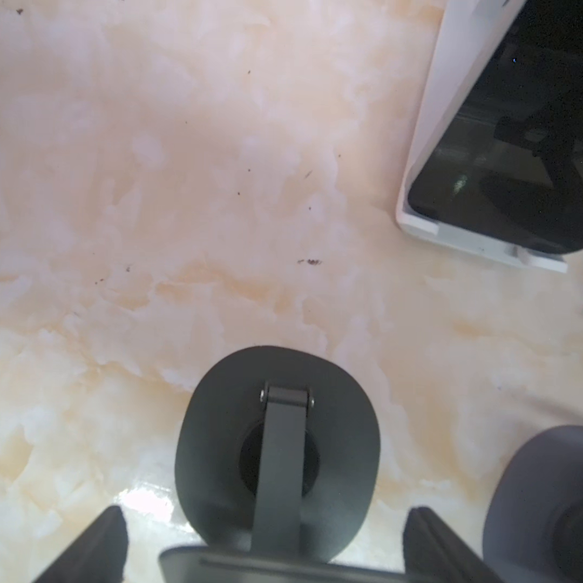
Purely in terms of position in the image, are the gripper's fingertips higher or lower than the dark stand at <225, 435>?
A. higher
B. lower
B
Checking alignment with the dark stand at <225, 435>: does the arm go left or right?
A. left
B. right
A
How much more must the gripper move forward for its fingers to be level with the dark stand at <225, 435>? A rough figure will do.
5cm
